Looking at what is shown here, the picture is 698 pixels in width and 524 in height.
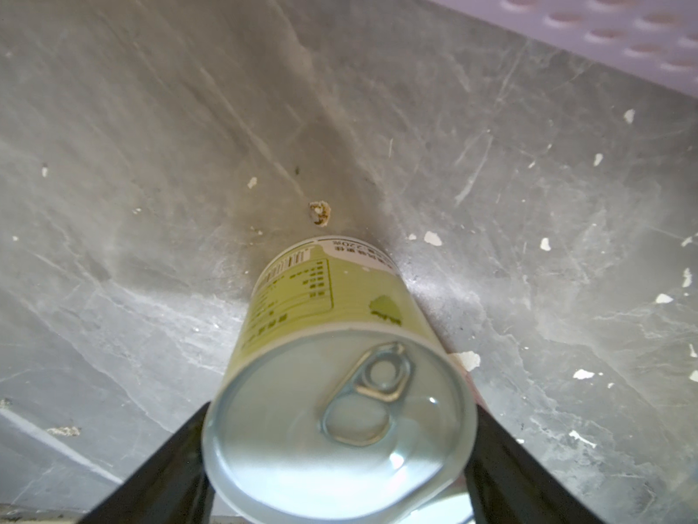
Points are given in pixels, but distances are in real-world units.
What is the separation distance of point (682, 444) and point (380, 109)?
29.2 centimetres

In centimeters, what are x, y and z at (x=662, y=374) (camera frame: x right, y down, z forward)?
(18.6, 6.3, 18.3)

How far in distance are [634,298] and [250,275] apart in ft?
0.64

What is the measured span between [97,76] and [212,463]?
0.12m

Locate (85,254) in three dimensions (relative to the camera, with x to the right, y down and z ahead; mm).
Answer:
(-108, -3, 115)

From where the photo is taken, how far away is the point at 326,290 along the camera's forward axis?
0.09 meters

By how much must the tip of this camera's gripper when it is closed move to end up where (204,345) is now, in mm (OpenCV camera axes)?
(-65, -11, 41)

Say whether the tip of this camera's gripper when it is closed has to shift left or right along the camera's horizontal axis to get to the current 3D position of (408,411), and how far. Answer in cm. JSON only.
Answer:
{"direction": "right", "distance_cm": 2.0}

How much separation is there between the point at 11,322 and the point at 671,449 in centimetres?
38.9

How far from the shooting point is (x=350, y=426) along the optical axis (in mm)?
80

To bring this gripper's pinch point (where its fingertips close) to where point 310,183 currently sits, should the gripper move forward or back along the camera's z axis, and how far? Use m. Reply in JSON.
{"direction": "forward", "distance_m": 0.020}

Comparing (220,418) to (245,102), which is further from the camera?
(245,102)

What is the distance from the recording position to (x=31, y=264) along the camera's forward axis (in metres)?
0.11

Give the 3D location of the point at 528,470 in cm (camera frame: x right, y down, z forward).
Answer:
(4.0, 4.4, 6.8)

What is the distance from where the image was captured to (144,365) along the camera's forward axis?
0.14 metres

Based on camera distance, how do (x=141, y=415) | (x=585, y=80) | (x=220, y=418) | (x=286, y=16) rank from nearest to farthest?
(x=220, y=418) → (x=286, y=16) → (x=585, y=80) → (x=141, y=415)

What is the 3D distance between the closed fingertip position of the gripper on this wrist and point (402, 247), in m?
0.07

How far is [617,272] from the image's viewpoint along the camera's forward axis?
0.15 metres

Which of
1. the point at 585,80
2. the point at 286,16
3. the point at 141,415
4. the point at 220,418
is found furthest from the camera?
the point at 141,415

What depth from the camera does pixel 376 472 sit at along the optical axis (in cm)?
8.7

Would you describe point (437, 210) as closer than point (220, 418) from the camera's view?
No

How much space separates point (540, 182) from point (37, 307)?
222mm

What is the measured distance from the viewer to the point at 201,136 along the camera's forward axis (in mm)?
105

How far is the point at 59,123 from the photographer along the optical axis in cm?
9.7

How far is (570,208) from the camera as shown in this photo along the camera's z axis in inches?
5.32

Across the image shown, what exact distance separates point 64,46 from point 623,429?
335 millimetres

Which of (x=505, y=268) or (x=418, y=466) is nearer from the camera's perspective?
(x=418, y=466)
